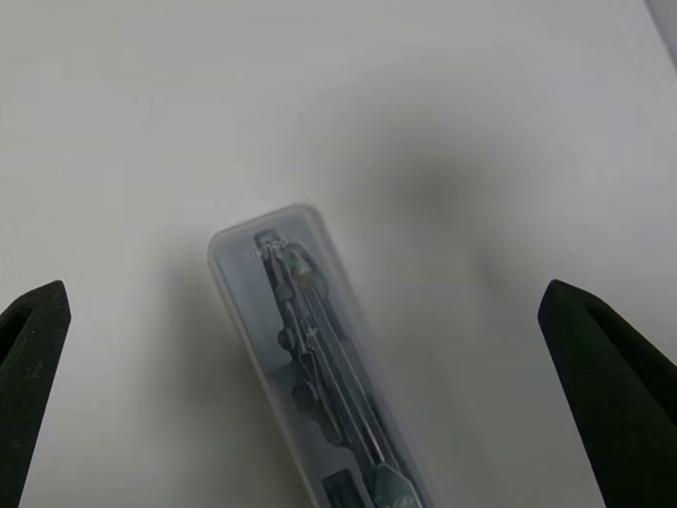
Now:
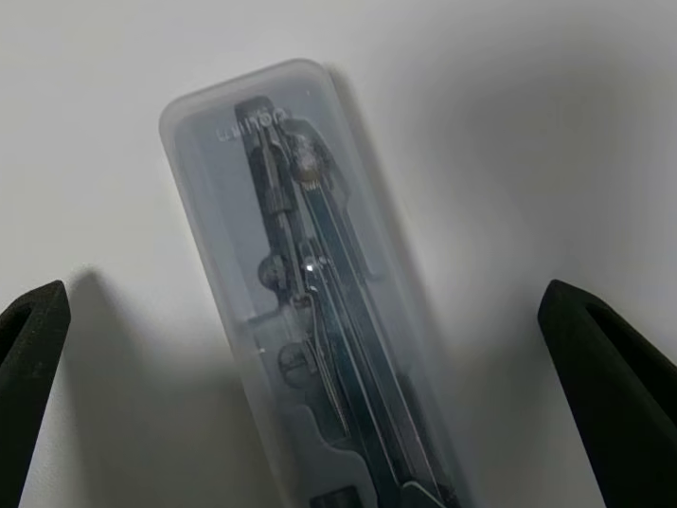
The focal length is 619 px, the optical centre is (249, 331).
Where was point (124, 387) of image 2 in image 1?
[177, 422]
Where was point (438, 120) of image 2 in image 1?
[372, 230]
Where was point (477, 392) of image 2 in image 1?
[413, 410]
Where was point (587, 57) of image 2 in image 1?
[463, 185]
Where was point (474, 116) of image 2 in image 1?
[395, 226]
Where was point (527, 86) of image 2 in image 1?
[427, 205]
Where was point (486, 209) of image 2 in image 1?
[408, 288]
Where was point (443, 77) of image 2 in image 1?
[373, 201]
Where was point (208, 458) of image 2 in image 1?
[239, 467]
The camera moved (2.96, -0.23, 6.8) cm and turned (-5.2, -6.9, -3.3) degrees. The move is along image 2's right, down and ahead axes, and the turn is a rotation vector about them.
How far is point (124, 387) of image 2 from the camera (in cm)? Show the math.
Match in image 1: (177, 422)
Lens distortion: small
Corrected for the turn = (177, 422) rotated by (5.2, 6.9, 3.3) degrees = (249, 363)
Shift in x = 249 − 124 = 125 px
Pixels from centre = 249 − 249 = 0 px
Depth = (focal length × move right − pixels from centre × move ahead) / shift = (619 × 2.96 − 0 × 6.8) / 125 = (1832.24 − 0) / 125 = 1832.24 / 125 = 14.7 cm
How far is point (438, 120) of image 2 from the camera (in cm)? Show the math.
Match in image 1: (372, 230)
Lens distortion: small
Corrected for the turn = (372, 230) rotated by (5.2, 6.9, 3.3) degrees = (463, 177)
Shift in y = 177 − 120 = 57 px
Pixels from centre = 177 − 331 = -154 px
Depth = (focal length × move down − pixels from centre × move ahead) / shift = (619 × (-0.23) − (-154) × 6.8) / 57 = (-142.37 − (-1047.2)) / 57 = 904.83 / 57 = 15.9 cm
